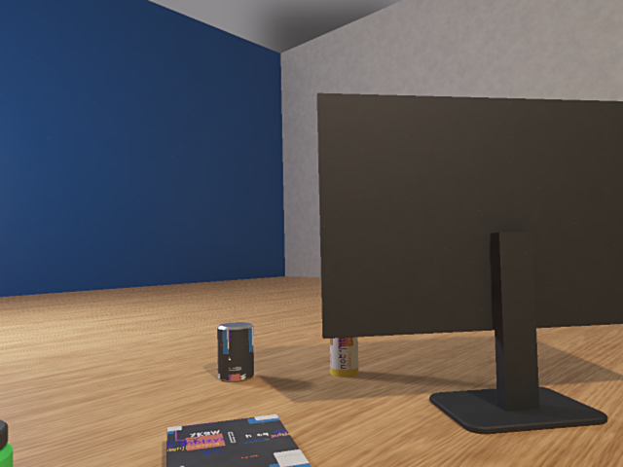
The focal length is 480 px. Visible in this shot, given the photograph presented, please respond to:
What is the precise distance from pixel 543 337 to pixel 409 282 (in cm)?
83.7

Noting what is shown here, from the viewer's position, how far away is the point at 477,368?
3.343 feet

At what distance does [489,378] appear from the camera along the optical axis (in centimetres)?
93.3

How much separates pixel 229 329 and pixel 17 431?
38.0 centimetres

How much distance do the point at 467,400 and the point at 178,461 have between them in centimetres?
46.9

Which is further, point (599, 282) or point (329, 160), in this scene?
point (599, 282)

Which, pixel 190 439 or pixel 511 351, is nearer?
pixel 190 439

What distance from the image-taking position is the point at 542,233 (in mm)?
766

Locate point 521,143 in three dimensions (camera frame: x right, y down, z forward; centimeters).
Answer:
(33.8, -14.5, 76.7)

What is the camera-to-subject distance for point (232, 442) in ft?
1.918

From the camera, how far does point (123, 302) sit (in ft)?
8.838

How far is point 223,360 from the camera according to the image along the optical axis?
3.127 feet

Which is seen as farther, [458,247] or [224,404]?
[224,404]

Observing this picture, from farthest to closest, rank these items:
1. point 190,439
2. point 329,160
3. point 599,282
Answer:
point 599,282 → point 329,160 → point 190,439

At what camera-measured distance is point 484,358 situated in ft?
3.634

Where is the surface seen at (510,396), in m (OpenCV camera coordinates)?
(0.300, 0.246, 0.718)

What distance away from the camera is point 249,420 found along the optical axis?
0.658 meters

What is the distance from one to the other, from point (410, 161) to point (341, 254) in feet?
0.593

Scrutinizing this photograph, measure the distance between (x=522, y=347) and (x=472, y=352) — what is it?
1.545ft

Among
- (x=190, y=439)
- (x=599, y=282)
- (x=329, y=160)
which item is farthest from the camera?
(x=599, y=282)

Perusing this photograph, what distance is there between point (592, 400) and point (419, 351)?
454 millimetres

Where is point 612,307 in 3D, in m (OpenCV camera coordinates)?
(0.493, 0.122, 0.778)

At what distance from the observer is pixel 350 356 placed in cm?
97.4
